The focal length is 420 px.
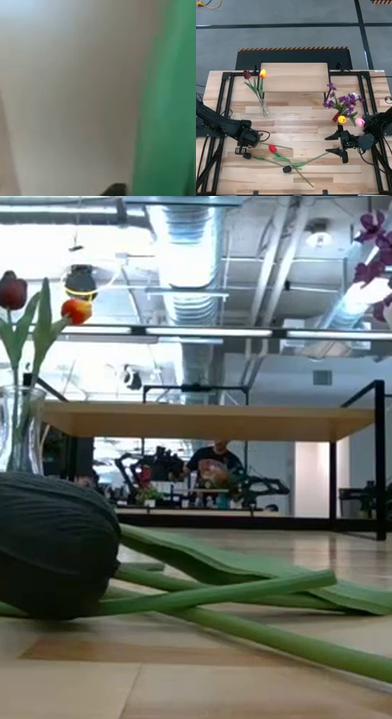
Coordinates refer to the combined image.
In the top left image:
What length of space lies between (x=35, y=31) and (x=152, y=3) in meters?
0.030

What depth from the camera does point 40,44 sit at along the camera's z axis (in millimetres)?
109

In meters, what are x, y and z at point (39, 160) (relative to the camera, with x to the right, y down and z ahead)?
(-0.016, 0.018, 0.120)

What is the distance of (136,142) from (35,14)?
0.041 metres

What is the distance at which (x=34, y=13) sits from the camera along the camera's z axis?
0.106 m

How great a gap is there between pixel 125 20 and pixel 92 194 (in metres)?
0.051

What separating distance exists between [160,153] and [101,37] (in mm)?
33

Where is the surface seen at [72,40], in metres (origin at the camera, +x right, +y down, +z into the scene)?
(-0.006, -0.014, 0.108)

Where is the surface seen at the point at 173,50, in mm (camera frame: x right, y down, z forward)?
(18, -11, 99)

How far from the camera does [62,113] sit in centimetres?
11.4

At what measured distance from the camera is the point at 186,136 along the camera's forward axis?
0.327 feet

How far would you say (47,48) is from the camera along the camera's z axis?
109mm

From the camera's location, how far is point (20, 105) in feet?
0.376

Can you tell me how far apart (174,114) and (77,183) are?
0.039 meters

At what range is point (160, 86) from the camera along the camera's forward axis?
0.330 ft

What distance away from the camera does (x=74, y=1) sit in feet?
0.342

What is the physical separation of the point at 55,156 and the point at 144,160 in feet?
0.102

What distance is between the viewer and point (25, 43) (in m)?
0.109
